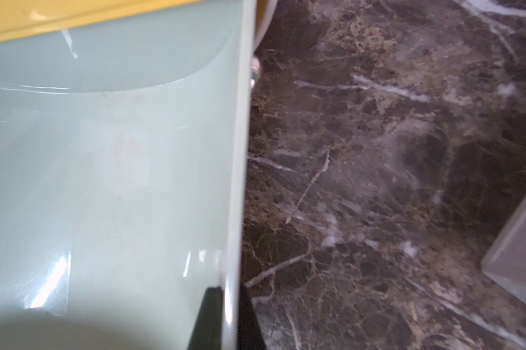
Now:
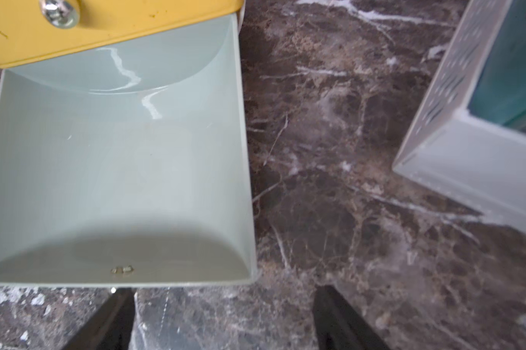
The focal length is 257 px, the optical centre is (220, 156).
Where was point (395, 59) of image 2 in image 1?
[514, 88]
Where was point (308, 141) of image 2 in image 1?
[357, 198]
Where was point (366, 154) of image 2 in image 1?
[443, 237]
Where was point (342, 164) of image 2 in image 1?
[405, 245]
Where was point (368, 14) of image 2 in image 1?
[480, 2]
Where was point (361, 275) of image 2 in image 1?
out of view
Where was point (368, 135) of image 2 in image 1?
[451, 207]
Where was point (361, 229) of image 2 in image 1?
out of view
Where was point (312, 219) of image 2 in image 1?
[348, 320]
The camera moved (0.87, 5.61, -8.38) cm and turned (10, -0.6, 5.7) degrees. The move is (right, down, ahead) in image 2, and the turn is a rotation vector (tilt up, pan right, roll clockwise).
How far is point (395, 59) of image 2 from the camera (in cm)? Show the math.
In image 1: (514, 88)
Lens distortion: small, but non-square pixels can throw off triangulation
Depth by eye ~ 24.0 cm
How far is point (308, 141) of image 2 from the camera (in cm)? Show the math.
In image 1: (357, 198)
Lens distortion: small
With the camera's turn undone = (357, 198) rotated by (-10, 0.6, -5.7) degrees = (372, 231)
Parallax in y = 231 - 141 = 90 px
Pixels from centre = 231 - 156 = 75 px
Depth = (focal length * move down - pixels from centre * move ahead) / parallax = (257 * 5.61 - 75 * (-8.38)) / 90 = (1441.77 - (-628.5)) / 90 = 2070.27 / 90 = 23.0 cm
